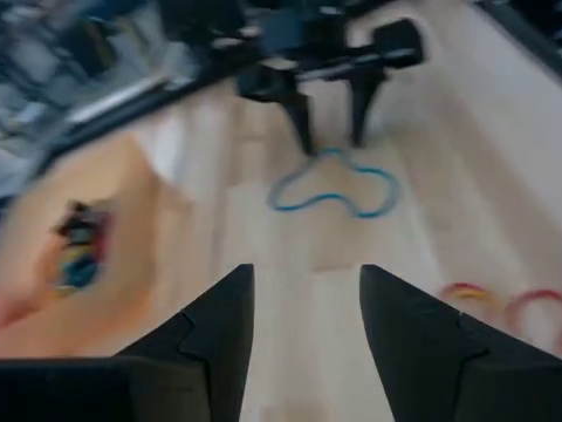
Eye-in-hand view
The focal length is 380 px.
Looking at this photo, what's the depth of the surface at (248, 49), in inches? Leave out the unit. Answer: 23.6
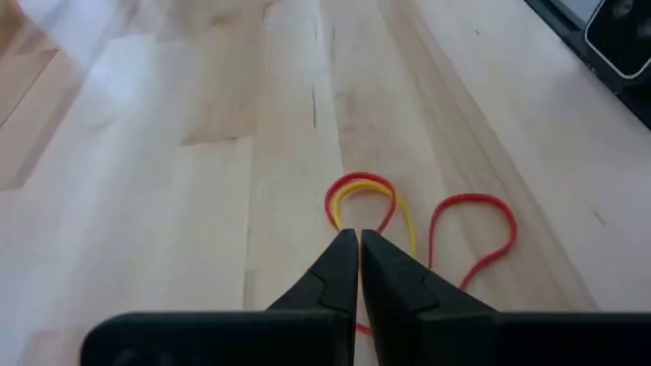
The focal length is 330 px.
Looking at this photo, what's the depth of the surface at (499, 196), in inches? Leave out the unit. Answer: 5.4
